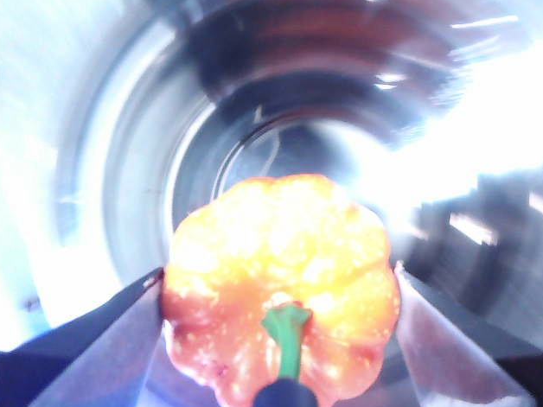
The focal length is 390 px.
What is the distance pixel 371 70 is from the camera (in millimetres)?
227

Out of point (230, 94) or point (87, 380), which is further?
point (230, 94)

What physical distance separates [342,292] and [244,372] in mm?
39

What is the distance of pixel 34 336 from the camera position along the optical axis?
0.085 metres

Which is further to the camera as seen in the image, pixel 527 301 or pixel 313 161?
pixel 313 161

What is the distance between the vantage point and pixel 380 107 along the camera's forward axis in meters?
0.245

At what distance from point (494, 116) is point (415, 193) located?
0.067 m

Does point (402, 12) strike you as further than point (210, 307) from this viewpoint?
Yes

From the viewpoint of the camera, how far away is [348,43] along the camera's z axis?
21.4 cm

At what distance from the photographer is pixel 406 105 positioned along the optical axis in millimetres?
234

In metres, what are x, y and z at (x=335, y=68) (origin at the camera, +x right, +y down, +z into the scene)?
(0.038, -0.080, 0.231)

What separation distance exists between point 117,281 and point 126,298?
0.104m

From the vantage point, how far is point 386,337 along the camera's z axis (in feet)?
0.407

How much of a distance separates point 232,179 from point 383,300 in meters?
0.160

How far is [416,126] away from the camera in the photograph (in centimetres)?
23.8

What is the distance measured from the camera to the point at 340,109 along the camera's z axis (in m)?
0.256

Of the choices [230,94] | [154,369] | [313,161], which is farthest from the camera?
[313,161]

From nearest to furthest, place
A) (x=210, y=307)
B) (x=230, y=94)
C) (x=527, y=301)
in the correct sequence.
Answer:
1. (x=210, y=307)
2. (x=527, y=301)
3. (x=230, y=94)

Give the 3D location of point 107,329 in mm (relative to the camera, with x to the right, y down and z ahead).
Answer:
(-40, 31, 97)

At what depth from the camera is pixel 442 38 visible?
7.43 inches

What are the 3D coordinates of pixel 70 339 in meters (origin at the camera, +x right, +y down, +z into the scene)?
(-0.045, 0.030, 0.088)

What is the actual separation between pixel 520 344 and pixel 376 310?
0.140 ft
